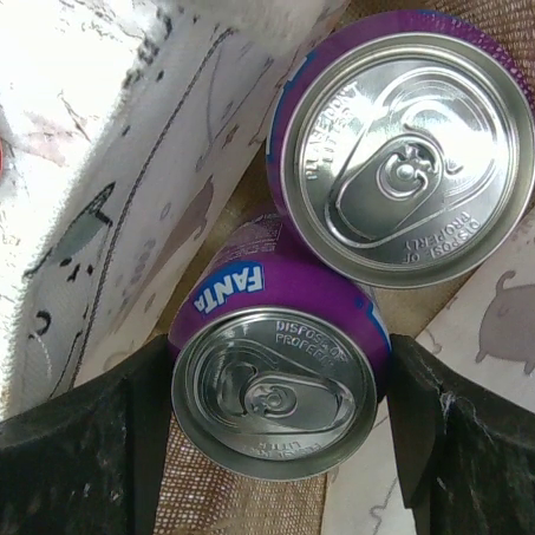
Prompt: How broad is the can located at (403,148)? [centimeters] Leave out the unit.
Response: 5.5

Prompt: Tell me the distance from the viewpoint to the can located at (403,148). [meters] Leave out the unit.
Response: 0.096

